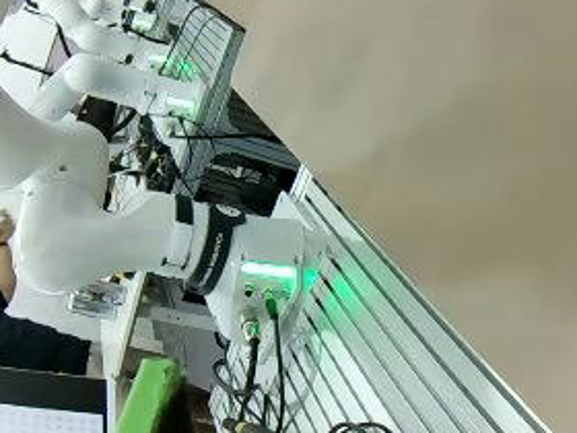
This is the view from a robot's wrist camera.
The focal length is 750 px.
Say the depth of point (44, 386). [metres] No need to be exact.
1.3
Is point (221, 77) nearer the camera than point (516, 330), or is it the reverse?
point (516, 330)
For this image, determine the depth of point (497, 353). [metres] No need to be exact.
0.4
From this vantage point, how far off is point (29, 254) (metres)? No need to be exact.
0.9
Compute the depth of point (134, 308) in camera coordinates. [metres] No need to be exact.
2.2
